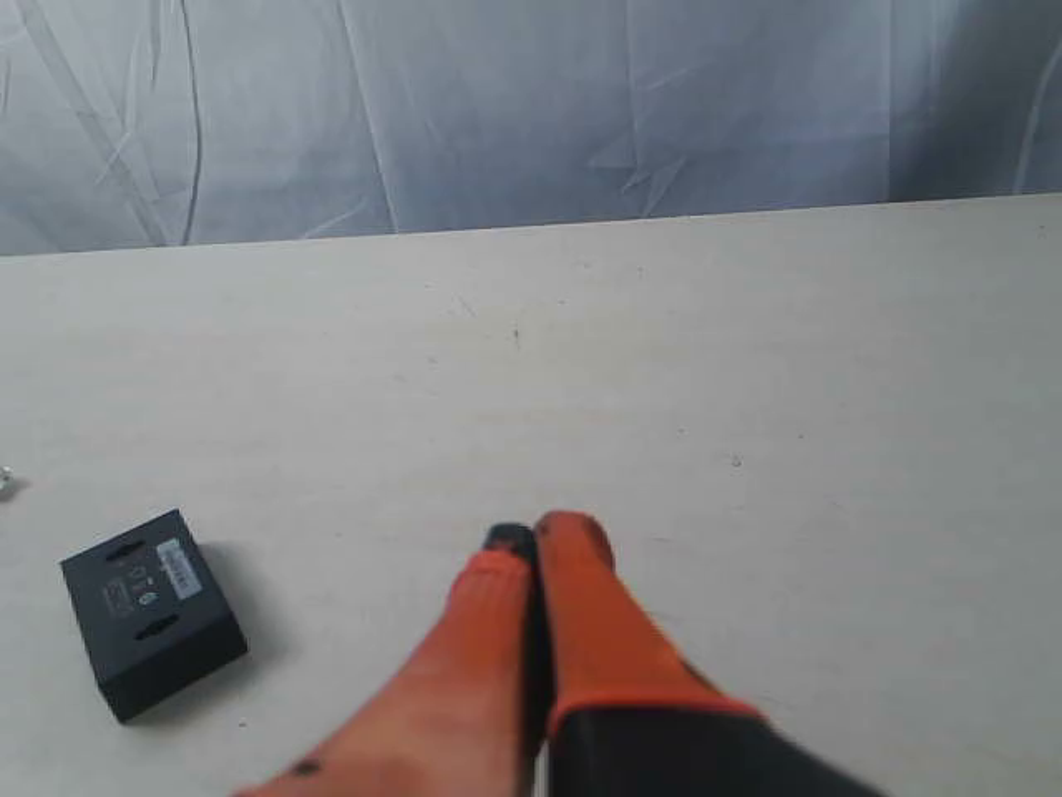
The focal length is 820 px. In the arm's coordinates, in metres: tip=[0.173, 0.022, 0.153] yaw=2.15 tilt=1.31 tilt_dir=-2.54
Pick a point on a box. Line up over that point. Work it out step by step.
Box: at (151, 611)
Where the gripper would land: below the picture
Gap right in the picture ≈ -0.164 m
Gap up in the picture ≈ 0.135 m
Picture right, in the arm's axes = (cos(yaw), sin(yaw)) = (cos(2.15), sin(2.15)) = (-0.547, 0.837)
Picture up, in the arm's axes = (-sin(yaw), cos(yaw)) = (-0.837, -0.547)
Move = gap right · picture right + gap up · picture up = -0.164 · (-0.547, 0.837) + 0.135 · (-0.837, -0.547) = (-0.023, -0.211) m
Goal = tip + move = (0.173, 0.022) + (-0.023, -0.211) = (0.150, -0.189) m
Length of the move = √((-0.023)² + (-0.211)²) = 0.212 m
Lined up to begin with (within 0.02 m)? 0.212 ≥ 0.02, so no
